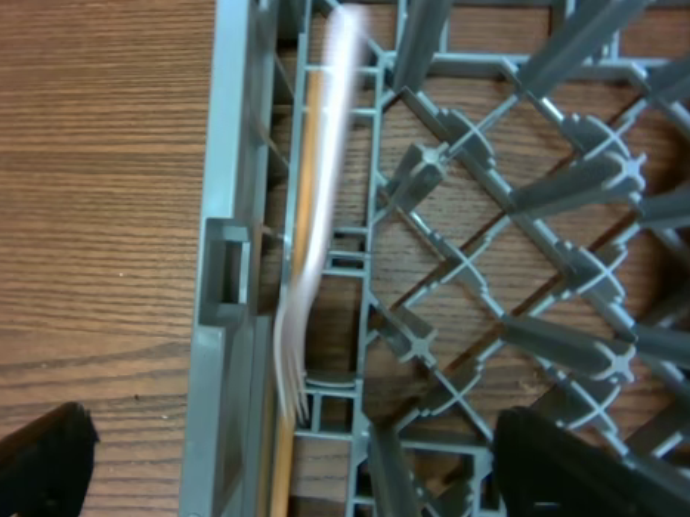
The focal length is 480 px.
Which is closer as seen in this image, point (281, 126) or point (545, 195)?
point (545, 195)

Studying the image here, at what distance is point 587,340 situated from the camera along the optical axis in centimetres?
14.4

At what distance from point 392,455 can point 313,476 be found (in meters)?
0.061

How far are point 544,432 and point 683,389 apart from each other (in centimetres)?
16.8

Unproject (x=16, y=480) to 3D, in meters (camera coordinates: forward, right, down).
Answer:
(0.065, -0.048, 0.032)

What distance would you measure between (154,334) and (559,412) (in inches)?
7.28

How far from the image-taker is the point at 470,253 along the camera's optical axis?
22.5cm

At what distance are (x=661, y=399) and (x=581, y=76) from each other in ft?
0.482

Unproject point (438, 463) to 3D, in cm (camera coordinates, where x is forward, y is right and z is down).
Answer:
(22.2, 4.1, 9.3)

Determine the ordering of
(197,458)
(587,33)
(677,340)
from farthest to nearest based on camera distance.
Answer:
(677,340)
(587,33)
(197,458)

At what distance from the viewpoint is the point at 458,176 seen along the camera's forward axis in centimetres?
22.9

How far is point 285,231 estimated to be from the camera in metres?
0.215

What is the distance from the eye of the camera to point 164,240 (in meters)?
0.230

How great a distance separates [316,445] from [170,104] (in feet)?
0.593

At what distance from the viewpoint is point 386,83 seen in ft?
0.734

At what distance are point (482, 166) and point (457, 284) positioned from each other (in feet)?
0.177

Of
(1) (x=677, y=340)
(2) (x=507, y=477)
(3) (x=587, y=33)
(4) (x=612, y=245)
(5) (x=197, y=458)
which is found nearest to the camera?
(2) (x=507, y=477)

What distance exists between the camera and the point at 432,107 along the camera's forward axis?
0.213 metres

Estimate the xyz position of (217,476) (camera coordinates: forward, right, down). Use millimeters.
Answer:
(127, -35, 59)

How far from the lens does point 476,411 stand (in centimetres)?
21.7

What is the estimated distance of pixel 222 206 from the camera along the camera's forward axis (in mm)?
125

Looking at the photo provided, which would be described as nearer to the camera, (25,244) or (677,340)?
(677,340)

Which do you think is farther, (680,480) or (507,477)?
(680,480)
